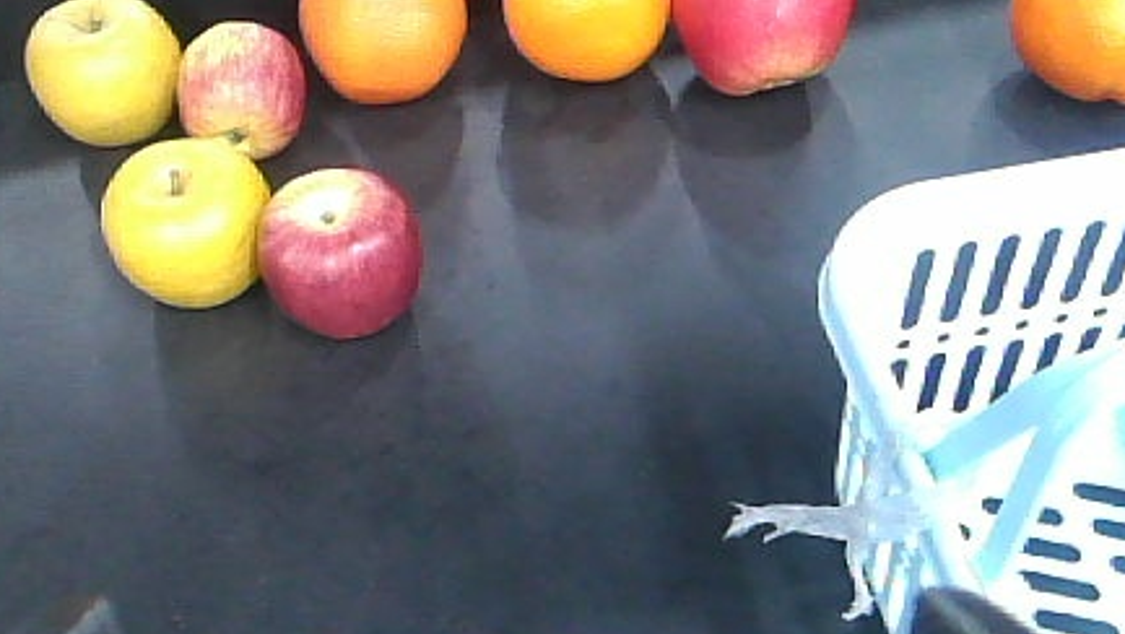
- For my depth test, please say which of the basket near column 1108, row 354 and the apple near column 341, row 255 is the farther object.
(1) the apple
(2) the basket
- 1
- I need the width of the apple near column 341, row 255. Use inches. Roughly is fine.
- 3 in
